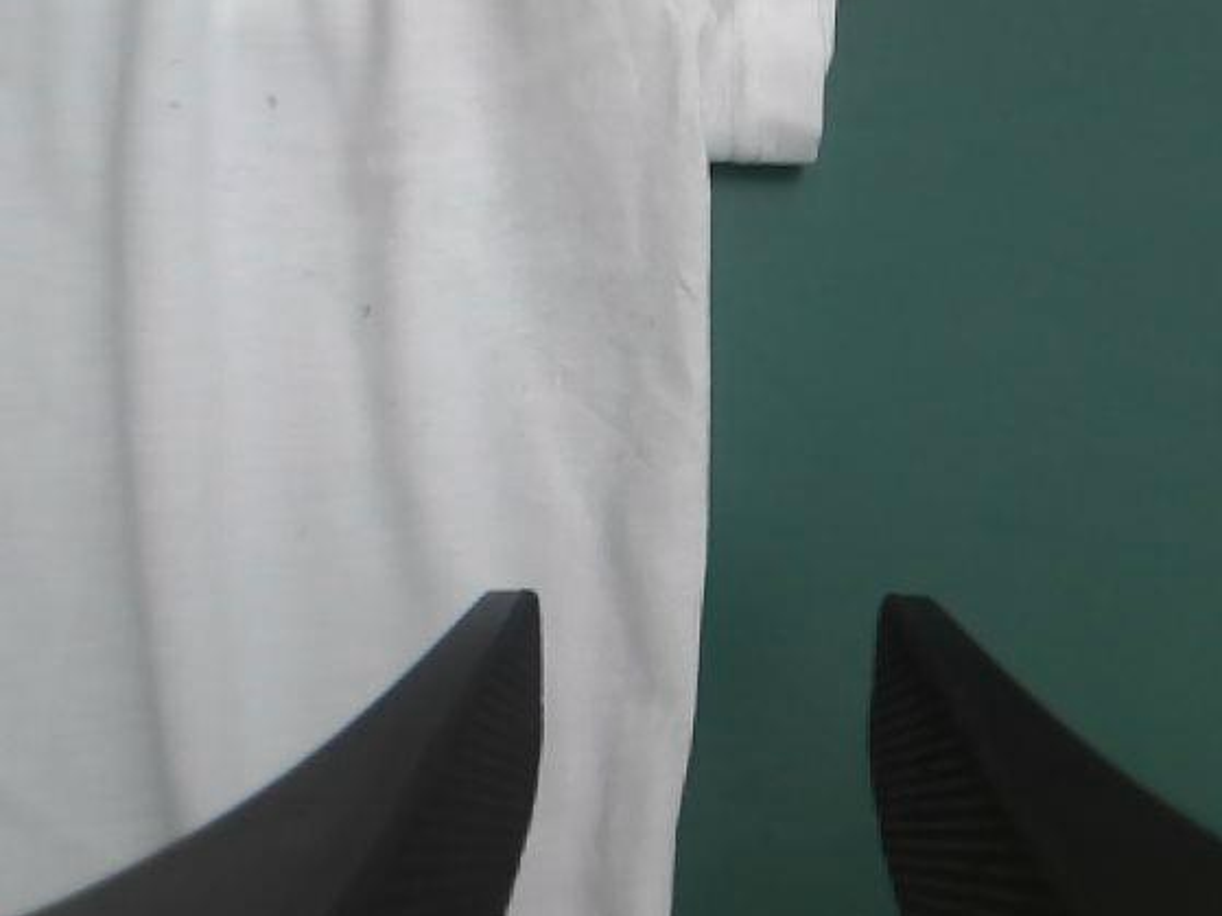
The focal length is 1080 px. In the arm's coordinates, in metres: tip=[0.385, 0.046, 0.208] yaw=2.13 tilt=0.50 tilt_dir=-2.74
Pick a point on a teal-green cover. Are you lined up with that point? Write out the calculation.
Teal-green cover: at (1094, 350)
Where the gripper would land: (653, 598)
Offset right in the picture ~ 0.106 m
Offset up in the picture ~ 0.061 m
Picture right, in the arm's axes = (cos(yaw), sin(yaw)) = (cos(2.13), sin(2.13)) = (-0.531, 0.848)
Picture up, in the arm's axes = (-sin(yaw), cos(yaw)) = (-0.848, -0.531)
Move = offset right * picture right + offset up * picture up = 0.106 * (-0.531, 0.848) + 0.061 * (-0.848, -0.531) = (-0.108, 0.057) m
Goal = tip + move = (0.385, 0.046) + (-0.108, 0.057) = (0.277, 0.103) m
Distance to move = sqrt((-0.108)**2 + 0.057**2) = 0.122 m
Lined up (within 0.02 m)? 0.122 >= 0.02, so no
